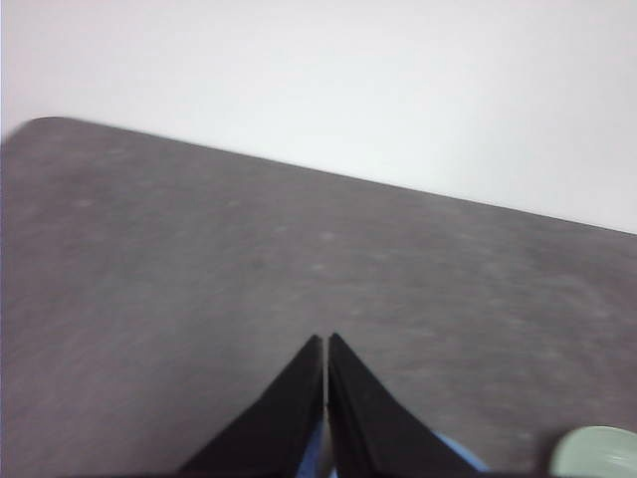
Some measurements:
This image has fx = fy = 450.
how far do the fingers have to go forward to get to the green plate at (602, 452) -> About 22.6 centimeters
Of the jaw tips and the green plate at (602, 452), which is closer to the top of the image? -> The jaw tips
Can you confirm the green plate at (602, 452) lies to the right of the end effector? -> Yes
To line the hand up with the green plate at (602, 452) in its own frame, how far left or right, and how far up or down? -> 26.1 centimeters to the right; 26.9 centimeters down
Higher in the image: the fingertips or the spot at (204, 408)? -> The fingertips
